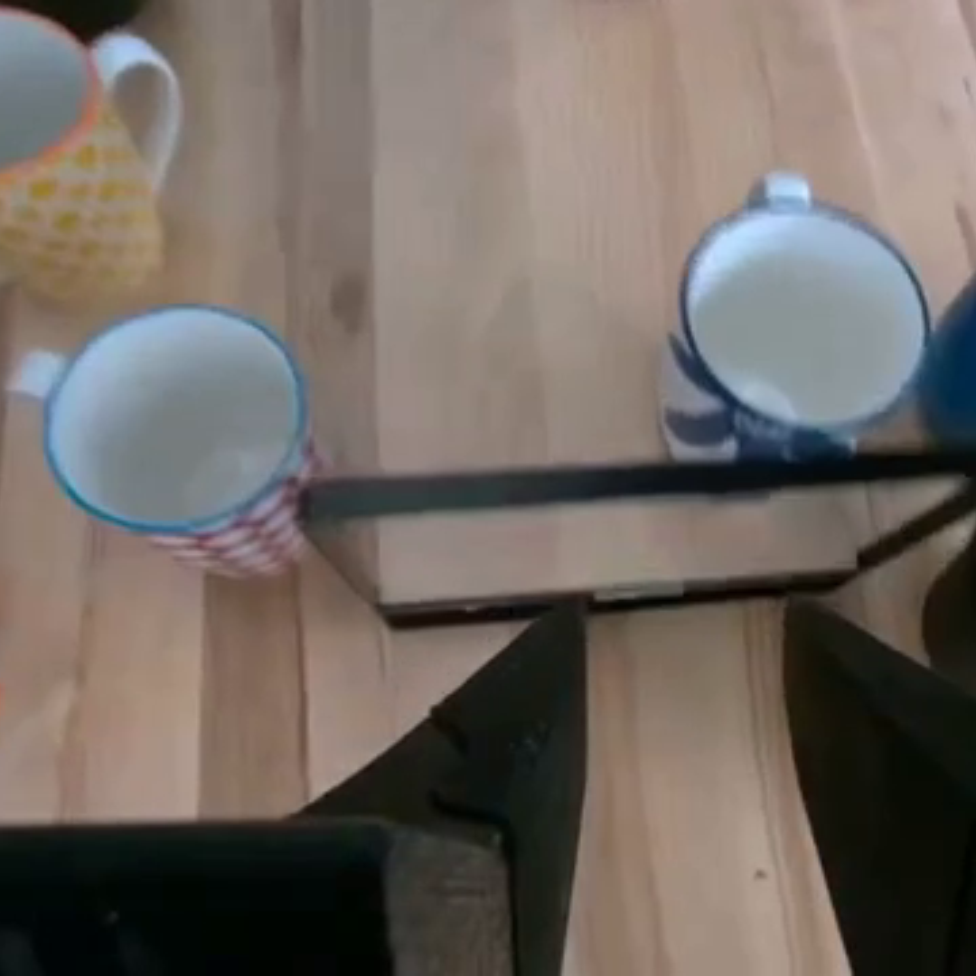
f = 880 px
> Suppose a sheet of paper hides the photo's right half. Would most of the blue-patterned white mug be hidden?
yes
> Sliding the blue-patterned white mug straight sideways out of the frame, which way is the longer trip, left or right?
left
